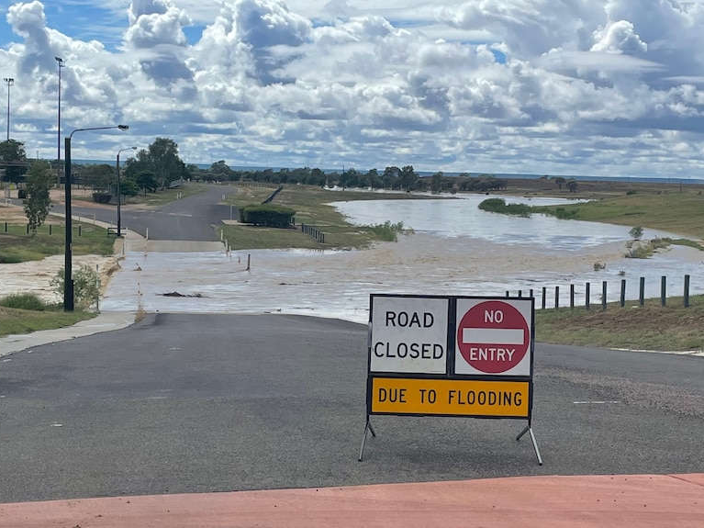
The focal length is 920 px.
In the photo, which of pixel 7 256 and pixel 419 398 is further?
pixel 7 256

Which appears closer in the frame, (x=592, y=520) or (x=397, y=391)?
(x=592, y=520)

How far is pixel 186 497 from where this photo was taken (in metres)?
6.69

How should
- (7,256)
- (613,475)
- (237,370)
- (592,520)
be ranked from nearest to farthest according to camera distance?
1. (592,520)
2. (613,475)
3. (237,370)
4. (7,256)

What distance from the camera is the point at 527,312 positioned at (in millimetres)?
7824

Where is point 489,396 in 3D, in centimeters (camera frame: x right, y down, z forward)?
(117, 113, 786)

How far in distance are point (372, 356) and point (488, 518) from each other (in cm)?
194

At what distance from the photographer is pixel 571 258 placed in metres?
64.7

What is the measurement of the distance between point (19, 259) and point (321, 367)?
151 feet

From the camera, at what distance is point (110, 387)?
39.6 ft

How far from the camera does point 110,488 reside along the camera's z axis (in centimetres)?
697

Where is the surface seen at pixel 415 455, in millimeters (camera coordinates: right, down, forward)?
(548, 1660, 7989)

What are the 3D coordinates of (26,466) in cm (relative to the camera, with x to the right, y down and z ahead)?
(-272, 168, 768)

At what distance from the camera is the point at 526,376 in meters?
7.86

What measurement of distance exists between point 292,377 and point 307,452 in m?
4.89

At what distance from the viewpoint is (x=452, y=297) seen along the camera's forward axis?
7815 millimetres

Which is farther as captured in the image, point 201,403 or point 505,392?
point 201,403

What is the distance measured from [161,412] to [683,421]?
5505mm

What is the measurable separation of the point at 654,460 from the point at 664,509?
1.44m

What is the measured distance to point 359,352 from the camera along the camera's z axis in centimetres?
1727

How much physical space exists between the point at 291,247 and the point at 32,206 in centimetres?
1933

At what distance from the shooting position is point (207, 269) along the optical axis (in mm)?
55000

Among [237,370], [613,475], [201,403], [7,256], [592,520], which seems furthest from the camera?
[7,256]
